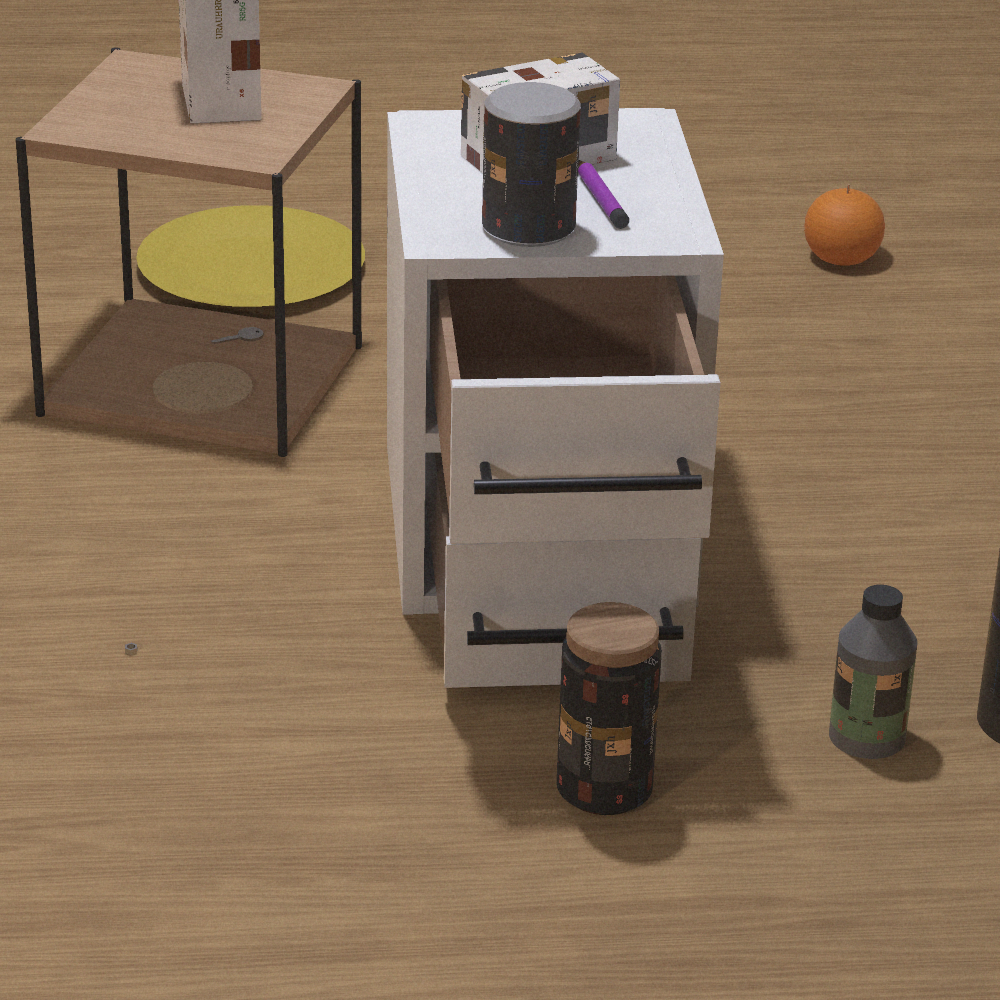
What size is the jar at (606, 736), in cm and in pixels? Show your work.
Physical span ≈ 16.1 cm
Edges: (602, 814), (614, 602)
Span in the image = √((614 − 602)² + (814 − 602)²) = 212 px
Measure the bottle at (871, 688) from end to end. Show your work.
Physical span ≈ 13.9 cm
Edges: (864, 757), (884, 585)
Span in the image = √((884 − 864)² + (757 − 585)²) = 173 px
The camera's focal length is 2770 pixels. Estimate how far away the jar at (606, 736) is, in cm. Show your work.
Depth = focal length × physical span / span in the image = 2770 × 16.1 / 212 = 210.4 cm
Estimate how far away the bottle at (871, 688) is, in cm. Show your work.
Depth = focal length × physical span / span in the image = 2770 × 13.9 / 173 = 222.6 cm
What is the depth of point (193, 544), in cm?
239.1
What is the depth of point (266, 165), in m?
2.397
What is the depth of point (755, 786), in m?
2.116
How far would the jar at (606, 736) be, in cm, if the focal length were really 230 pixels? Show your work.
Depth = focal length × physical span / span in the image = 230 × 16.1 / 212 = 17.5 cm
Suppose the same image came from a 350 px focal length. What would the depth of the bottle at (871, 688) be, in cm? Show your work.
Depth = focal length × physical span / span in the image = 350 × 13.9 / 173 = 28.1 cm
